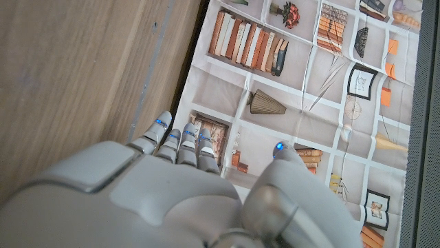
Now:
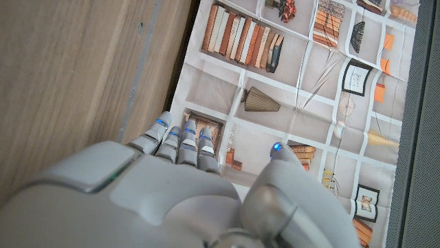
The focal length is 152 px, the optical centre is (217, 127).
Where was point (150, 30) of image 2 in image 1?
[162, 31]
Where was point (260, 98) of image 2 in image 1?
[266, 100]
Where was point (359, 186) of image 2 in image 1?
[369, 191]
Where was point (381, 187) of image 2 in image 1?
[391, 192]
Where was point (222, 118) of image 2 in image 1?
[228, 120]
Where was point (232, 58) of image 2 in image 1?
[238, 62]
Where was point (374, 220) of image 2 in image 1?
[385, 228]
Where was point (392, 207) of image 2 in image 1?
[404, 213]
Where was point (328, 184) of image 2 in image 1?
[337, 189]
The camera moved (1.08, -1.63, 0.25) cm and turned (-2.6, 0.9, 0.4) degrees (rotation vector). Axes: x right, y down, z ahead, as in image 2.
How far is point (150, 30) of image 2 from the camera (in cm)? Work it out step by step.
Match in image 1: (162, 31)
Lens distortion: small, but non-square pixels can throw off triangulation
Depth by eye ≈ 24.8 cm
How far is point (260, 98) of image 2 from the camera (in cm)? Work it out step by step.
Match in image 1: (266, 100)
Lens distortion: small
Without the rotation = (266, 100) rotated by (2.6, -0.9, -0.4) degrees = (264, 93)
Shift in y = 93 - 98 = -5 px, too small to triangulate
Depth by eye ≈ 49.3 cm
